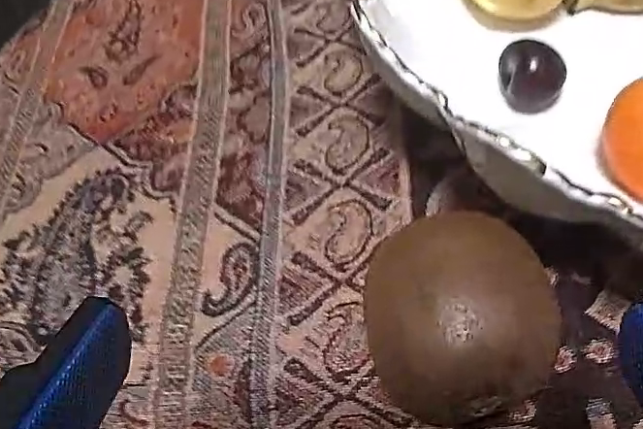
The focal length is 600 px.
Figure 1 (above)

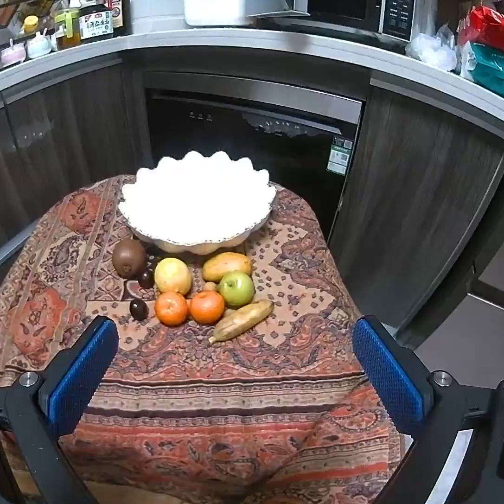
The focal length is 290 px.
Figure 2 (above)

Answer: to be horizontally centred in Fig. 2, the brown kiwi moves right.
